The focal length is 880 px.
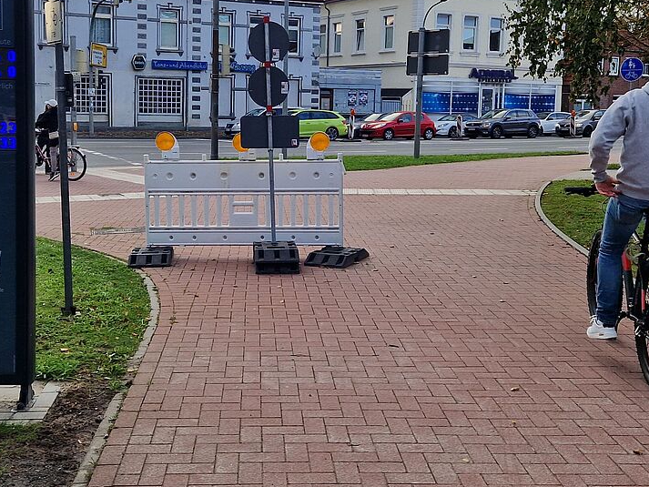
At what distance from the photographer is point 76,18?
42.1 meters

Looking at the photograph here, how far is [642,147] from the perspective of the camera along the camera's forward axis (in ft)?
17.7

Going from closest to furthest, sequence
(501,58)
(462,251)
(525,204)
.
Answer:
(462,251) → (525,204) → (501,58)

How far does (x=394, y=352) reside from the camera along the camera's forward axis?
5.99 metres

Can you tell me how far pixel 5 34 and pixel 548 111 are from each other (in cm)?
5705

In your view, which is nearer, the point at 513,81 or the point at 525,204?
the point at 525,204

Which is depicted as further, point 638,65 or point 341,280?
point 638,65

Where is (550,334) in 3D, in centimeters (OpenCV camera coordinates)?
(163, 65, 660)

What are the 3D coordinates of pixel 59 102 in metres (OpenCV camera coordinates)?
(-1.97, -1.05, 6.43)

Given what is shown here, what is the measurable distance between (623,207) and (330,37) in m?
60.4

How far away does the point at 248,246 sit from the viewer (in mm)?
9739

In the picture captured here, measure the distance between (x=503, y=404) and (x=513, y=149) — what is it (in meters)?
31.4

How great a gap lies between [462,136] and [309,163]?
40681mm

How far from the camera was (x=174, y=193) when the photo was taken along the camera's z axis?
369 inches

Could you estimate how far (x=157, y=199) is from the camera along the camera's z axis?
9365 mm

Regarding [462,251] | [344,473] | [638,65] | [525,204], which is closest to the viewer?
[344,473]

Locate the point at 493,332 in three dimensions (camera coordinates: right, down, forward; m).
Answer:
(1.23, 0.64, 6.59)

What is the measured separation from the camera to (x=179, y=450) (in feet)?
13.9

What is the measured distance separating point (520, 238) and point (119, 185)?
9.23 metres

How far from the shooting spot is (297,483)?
392 centimetres

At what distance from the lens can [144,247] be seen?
939cm

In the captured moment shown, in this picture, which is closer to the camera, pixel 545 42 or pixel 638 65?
pixel 545 42

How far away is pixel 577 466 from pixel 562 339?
2.33 meters
